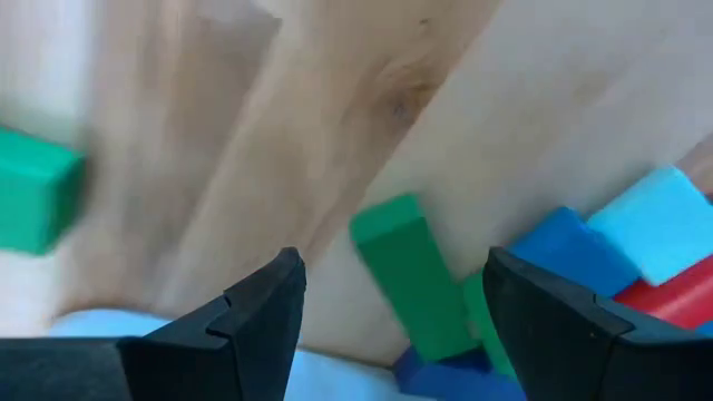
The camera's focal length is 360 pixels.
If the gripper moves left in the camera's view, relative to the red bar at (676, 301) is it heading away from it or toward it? Away from it.
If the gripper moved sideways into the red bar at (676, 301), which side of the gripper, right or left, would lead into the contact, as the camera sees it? Right.
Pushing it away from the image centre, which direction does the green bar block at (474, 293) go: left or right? Right.
